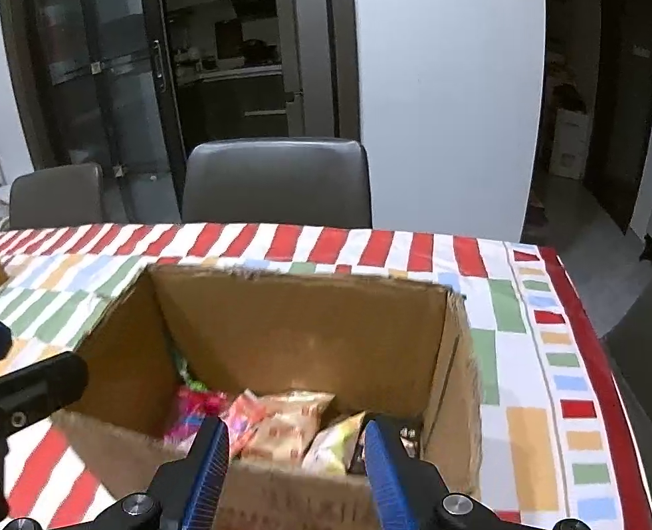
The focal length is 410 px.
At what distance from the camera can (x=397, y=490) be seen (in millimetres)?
81

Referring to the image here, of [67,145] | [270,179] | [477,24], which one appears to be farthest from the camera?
[67,145]

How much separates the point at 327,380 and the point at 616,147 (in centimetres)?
313.7

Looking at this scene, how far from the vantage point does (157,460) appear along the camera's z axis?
0.17 m

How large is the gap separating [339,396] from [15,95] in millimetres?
2043

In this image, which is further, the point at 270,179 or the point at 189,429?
the point at 270,179

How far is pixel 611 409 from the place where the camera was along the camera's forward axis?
1.078 feet

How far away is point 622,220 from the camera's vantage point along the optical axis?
228.4 cm

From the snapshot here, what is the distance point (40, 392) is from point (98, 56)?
1.83 meters

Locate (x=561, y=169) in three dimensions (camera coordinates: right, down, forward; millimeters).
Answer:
(1986, -852, 2994)

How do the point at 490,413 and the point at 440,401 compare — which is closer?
the point at 440,401

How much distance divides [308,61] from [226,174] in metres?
0.86

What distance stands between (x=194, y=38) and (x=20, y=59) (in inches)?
88.86

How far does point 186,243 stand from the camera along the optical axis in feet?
2.11

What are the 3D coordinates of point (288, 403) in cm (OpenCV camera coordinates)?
(-3.0, 11.2, 31.7)

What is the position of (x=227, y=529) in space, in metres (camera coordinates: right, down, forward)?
(-0.060, 0.163, 0.211)

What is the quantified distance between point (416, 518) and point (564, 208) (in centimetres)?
298.7

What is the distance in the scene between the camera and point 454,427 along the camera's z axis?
208mm

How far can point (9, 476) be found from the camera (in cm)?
27.3

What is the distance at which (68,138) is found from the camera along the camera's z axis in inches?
64.75

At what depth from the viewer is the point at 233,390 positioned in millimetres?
352

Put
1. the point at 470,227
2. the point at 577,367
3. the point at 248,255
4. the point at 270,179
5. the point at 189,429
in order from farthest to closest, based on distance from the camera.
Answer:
the point at 470,227, the point at 270,179, the point at 248,255, the point at 577,367, the point at 189,429

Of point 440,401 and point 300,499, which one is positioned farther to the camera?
point 440,401
